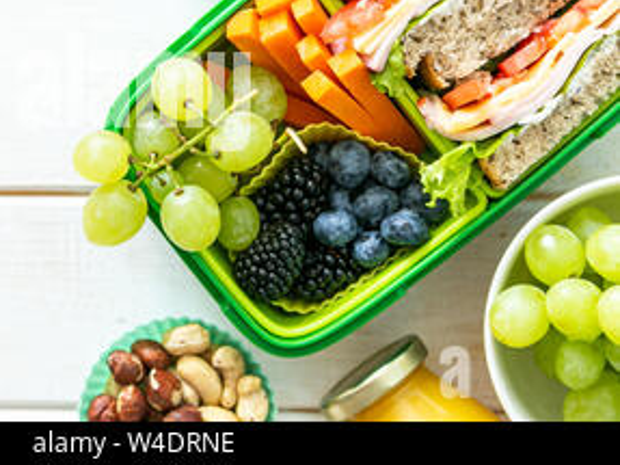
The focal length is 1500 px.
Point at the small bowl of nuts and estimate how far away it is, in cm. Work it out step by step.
Pixel: (176, 377)
Opposite edges: (89, 377), (264, 379)
Span in the image = √((264 - 89)² + (379 - 377)²) = 175 px
Physical span ≈ 6.7 cm
Distance from the camera = focal length × physical span / span in the image = 1500 × 6.7 / 175 = 57.4 cm
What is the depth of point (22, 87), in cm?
64.3
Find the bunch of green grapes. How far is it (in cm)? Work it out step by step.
Pixel: (184, 158)
Opposite edges: (89, 238), (277, 81)
Span in the image = √((277 - 89)² + (238 - 81)²) = 245 px
Physical span ≈ 9.4 cm
Distance from the camera = focal length × physical span / span in the image = 1500 × 9.4 / 245 = 57.6 cm
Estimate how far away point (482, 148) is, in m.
0.586
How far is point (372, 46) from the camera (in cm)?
58.4
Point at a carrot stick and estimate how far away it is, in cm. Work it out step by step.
Pixel: (376, 102)
Opposite edges: (338, 55), (418, 154)
Span in the image = √((418 - 338)² + (154 - 55)²) = 127 px
Physical span ≈ 5.0 cm
Distance from the camera = focal length × physical span / span in the image = 1500 × 5.0 / 127 = 59.1 cm
